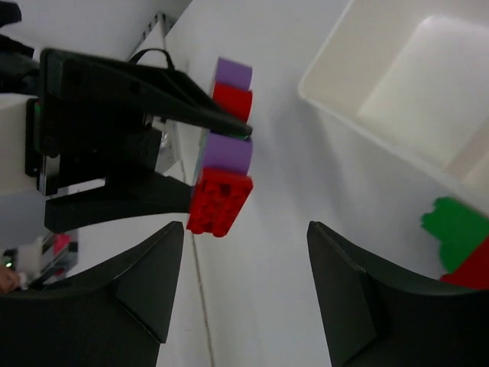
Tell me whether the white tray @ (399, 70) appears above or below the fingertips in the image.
Above.
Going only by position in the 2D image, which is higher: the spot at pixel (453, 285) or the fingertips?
The fingertips.
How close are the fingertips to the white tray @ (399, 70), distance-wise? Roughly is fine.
26 cm.
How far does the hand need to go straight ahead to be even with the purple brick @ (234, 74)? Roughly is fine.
15 cm.
